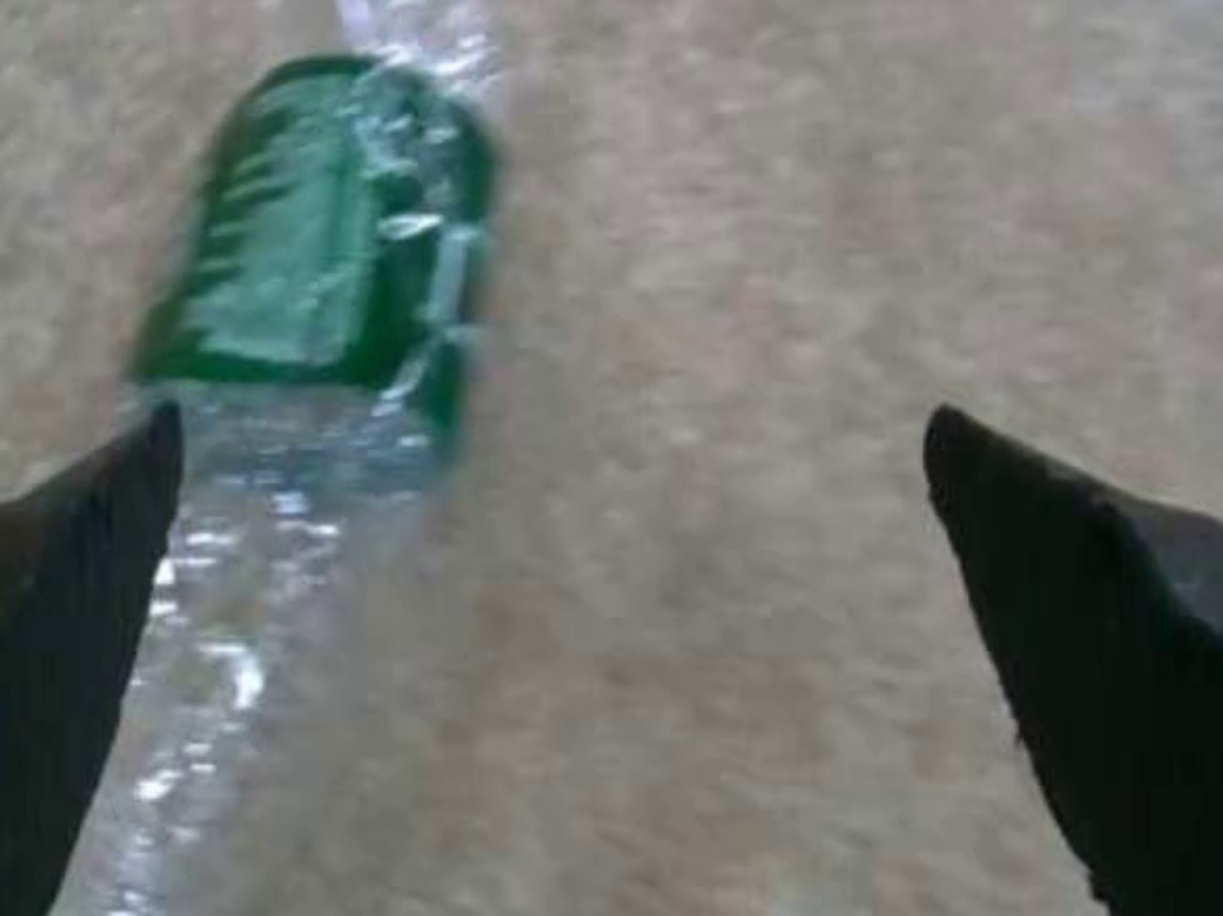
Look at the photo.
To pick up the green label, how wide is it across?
61 mm, roughly.
